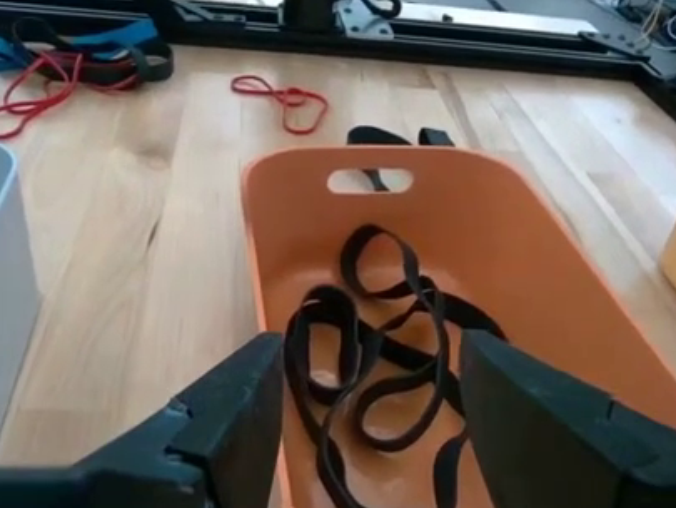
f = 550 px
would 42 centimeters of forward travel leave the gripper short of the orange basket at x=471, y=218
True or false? False
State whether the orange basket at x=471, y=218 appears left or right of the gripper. Right for the orange basket at x=471, y=218.
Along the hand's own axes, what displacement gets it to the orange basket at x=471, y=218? You'd move 7.7 centimeters to the right, 2.3 centimeters down and 19.6 centimeters forward.
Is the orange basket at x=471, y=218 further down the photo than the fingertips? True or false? False.
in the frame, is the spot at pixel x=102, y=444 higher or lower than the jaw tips The spot at pixel x=102, y=444 is lower in the frame.
